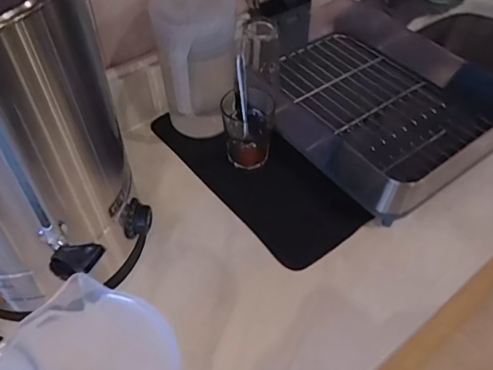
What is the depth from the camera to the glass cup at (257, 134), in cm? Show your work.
Opposite edges: (249, 88), (256, 168)
Actual size across the view ≈ 13.3 cm
Size in the image = √((256 - 249)² + (168 - 88)²) = 80 px
Focal length ≈ 460 px
Depth = focal length × actual size / size in the image = 460 × 13.3 / 80 = 76.5 cm
